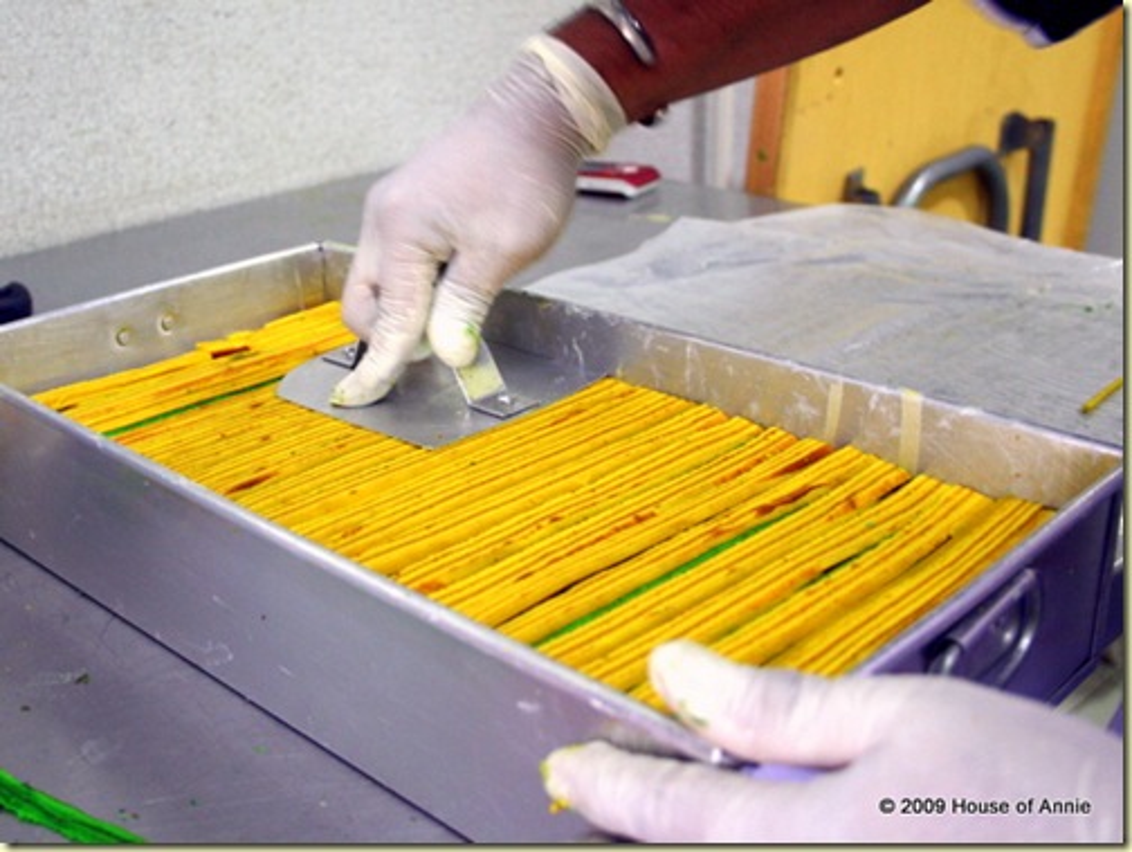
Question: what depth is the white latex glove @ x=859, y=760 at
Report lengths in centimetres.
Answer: Roughly 65.8 cm from the viewpoint.

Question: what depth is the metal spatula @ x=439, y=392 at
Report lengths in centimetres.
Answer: Roughly 101.1 cm from the viewpoint.

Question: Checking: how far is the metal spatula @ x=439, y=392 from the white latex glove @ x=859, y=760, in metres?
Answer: 0.410 m

